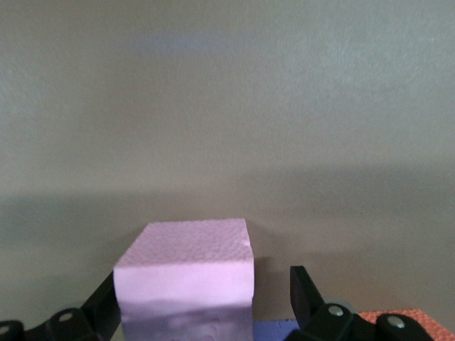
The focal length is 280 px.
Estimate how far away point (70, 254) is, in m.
0.18
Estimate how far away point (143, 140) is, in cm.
16.7
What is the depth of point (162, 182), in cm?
17.1
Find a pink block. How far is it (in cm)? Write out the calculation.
Location: (183, 278)
Opposite edges: (114, 279), (253, 279)
Span in pixels = 253 - 114 = 139 px
Actual span ≈ 5.6 cm
Distance from the camera = focal length * actual span / span in pixels = 280 * 5.6 / 139 = 11.3 cm
